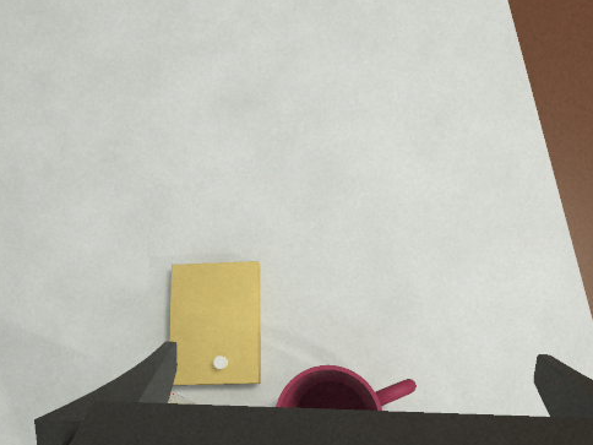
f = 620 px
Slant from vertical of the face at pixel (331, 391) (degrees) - 90 deg
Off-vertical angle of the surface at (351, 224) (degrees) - 90 deg
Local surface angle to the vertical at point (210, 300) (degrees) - 90 deg
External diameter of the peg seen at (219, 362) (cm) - 1.0 cm
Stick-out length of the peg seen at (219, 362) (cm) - 0.7 cm
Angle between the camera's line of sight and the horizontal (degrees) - 73 deg
